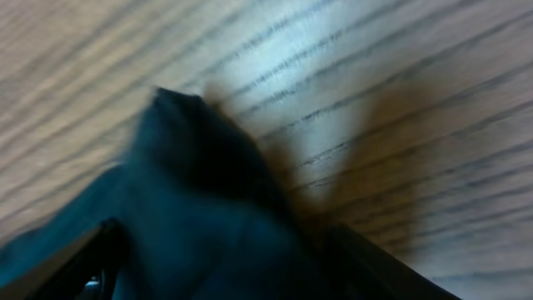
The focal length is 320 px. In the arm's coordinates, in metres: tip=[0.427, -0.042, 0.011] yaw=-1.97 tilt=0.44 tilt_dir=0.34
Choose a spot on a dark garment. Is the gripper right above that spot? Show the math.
Dark garment: pixel (217, 249)
Going straight down, the gripper lands at: (219, 239)
Offset right in the picture ≈ -0.001 m
Offset up in the picture ≈ -0.004 m
Picture right, in the arm's axes = (cos(yaw), sin(yaw)) = (cos(-1.97), sin(-1.97)) = (-0.389, -0.921)
Picture up, in the arm's axes = (-sin(yaw), cos(yaw)) = (0.921, -0.389)
Move = offset right × picture right + offset up × picture up = -0.001 × (-0.389, -0.921) + (-0.004) × (0.921, -0.389) = (-0.003, 0.002) m
Goal = tip + move = (0.427, -0.042) + (-0.003, 0.002) = (0.424, -0.040) m
Length of the move = √((-0.003)² + 0.002²) = 0.004 m
Lined up (within 0.02 m)? 0.004 < 0.02, so yes
